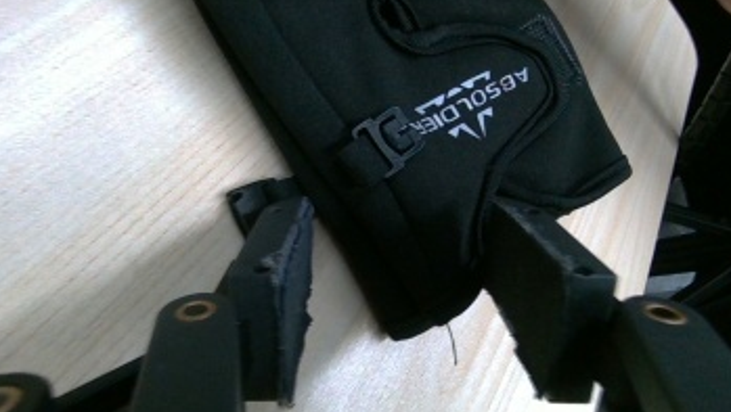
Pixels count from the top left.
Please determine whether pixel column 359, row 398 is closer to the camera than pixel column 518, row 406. yes
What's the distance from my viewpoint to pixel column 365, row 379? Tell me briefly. Roughly 11.4 centimetres.
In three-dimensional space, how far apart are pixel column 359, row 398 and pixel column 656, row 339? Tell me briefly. About 7.2 centimetres apart.
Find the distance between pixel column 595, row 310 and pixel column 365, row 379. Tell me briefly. Straight line: 6.3 centimetres.
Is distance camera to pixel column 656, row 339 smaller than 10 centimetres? yes
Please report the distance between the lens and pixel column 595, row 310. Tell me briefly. Pixel column 595, row 310 sits about 6.9 centimetres away.
